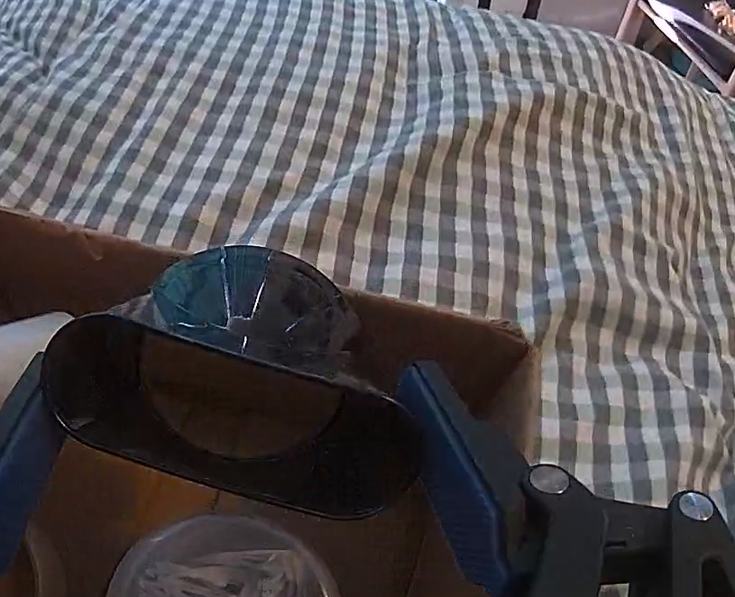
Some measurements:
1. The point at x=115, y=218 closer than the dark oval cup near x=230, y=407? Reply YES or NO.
NO.
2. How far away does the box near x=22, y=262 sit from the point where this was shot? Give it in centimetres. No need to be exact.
I'd say 18 centimetres.
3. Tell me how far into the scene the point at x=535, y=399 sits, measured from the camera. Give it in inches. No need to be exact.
Roughly 6 inches from the viewpoint.
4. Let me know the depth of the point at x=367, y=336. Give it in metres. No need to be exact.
Its depth is about 0.17 metres.
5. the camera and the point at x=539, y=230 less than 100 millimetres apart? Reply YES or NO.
NO.
